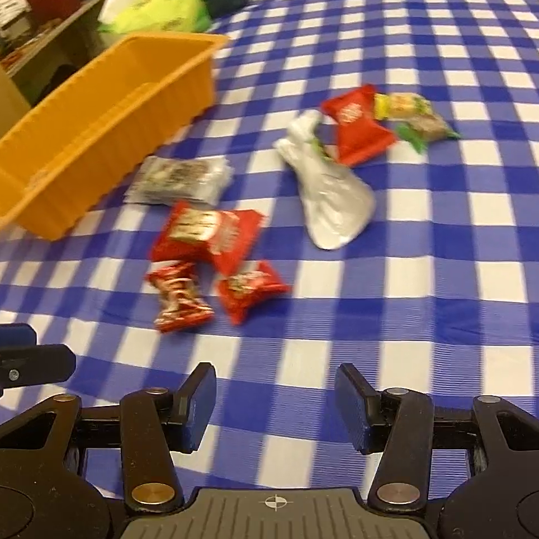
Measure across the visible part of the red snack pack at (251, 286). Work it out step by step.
Real span: about 3.7 cm
Opposite edges: (224, 306), (275, 271)
Span in pixels = sqrt((275 - 224)^2 + (306 - 271)^2) = 62 px
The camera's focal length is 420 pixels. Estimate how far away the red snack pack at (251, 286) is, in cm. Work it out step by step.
Distance from the camera = focal length * real span / span in pixels = 420 * 3.7 / 62 = 25.1 cm
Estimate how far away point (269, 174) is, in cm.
31.6
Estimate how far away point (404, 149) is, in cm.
29.0
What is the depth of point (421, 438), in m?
0.07
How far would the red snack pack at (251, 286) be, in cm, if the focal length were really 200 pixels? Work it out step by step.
Distance from the camera = focal length * real span / span in pixels = 200 * 3.7 / 62 = 11.9 cm
